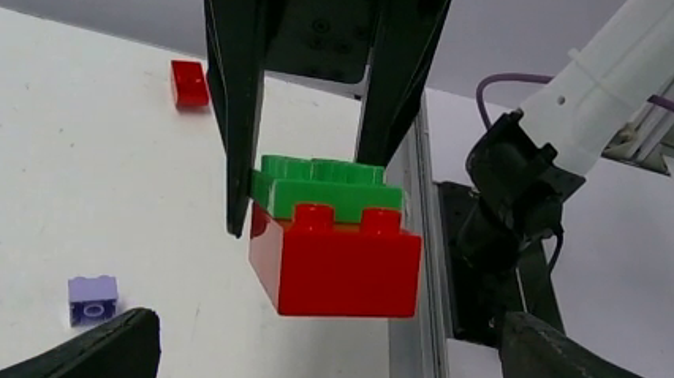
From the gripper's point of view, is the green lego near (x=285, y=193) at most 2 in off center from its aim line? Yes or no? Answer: yes
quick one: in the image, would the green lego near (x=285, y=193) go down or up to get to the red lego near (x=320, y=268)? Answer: down
